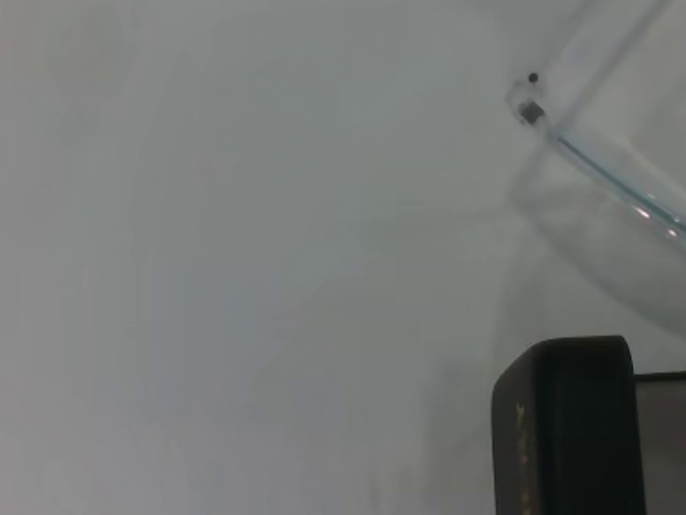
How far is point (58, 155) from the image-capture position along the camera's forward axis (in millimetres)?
369

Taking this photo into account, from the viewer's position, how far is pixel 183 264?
1.097ft

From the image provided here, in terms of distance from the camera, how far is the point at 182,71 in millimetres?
351

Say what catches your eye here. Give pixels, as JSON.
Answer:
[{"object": "case", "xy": [579, 505]}, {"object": "glasses", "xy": [656, 213]}]

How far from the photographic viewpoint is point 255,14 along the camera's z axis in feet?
1.120

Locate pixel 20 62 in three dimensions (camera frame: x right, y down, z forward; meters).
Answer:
(-0.117, -0.071, 0.387)

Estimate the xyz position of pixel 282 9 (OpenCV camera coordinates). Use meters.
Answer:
(-0.019, -0.078, 0.337)

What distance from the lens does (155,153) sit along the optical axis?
0.348 metres

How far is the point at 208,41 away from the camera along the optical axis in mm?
348

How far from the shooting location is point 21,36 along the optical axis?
0.390 metres

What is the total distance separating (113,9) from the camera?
371 mm
